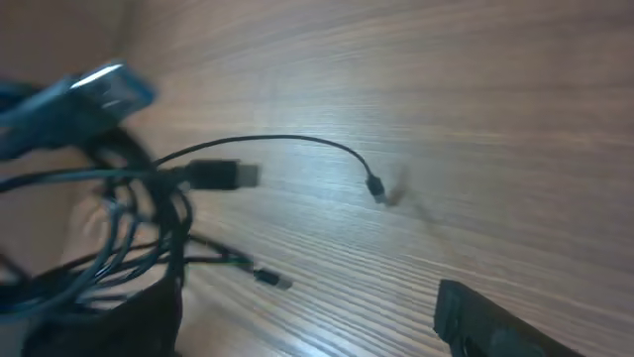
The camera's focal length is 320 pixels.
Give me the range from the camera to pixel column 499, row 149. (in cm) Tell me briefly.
Approximately 29.0cm.
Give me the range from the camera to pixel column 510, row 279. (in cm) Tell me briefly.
Approximately 26.6cm.
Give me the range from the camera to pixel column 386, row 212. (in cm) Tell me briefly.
Approximately 34.0cm.
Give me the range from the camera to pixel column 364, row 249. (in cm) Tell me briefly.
Approximately 34.6cm.
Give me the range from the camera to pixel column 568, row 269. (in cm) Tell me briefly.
Approximately 24.6cm.
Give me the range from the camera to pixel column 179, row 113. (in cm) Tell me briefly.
Approximately 61.7cm.
